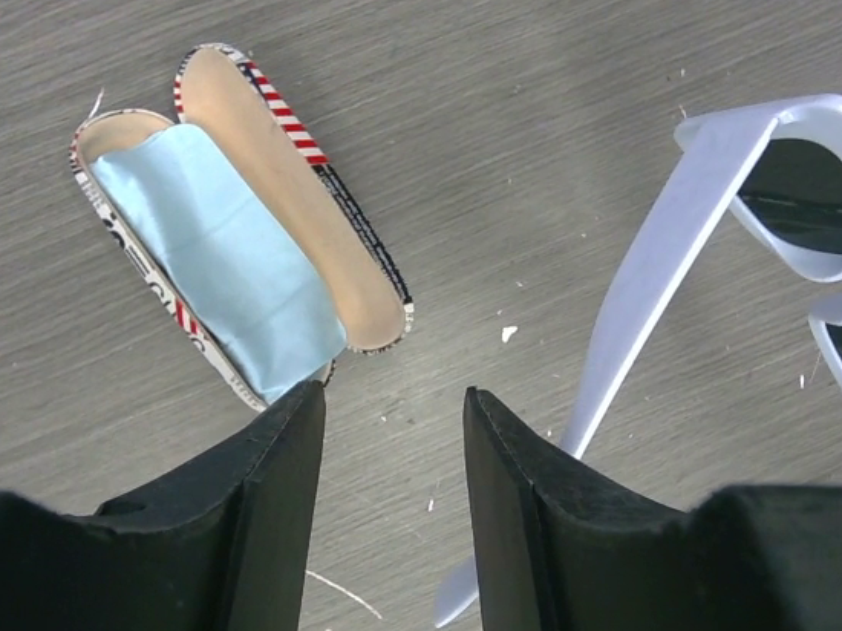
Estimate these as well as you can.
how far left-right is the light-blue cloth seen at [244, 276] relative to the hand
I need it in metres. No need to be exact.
0.07 to the left

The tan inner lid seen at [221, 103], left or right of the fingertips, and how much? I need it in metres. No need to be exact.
0.08 to the left

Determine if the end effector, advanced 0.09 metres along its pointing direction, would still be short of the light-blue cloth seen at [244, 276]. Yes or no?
Yes

